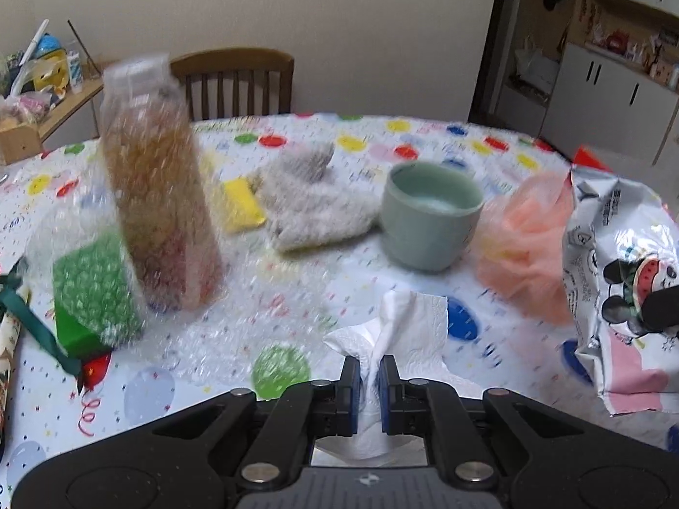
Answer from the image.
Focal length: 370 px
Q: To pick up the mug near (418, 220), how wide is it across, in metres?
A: Roughly 0.076 metres
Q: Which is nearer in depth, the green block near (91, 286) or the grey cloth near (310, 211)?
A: The green block
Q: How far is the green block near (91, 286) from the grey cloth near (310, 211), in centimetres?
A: Roughly 19.7 centimetres
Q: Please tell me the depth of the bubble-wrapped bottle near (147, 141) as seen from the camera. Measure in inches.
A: Roughly 6.7 inches
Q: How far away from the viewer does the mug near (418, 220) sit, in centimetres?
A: Roughly 26.8 centimetres
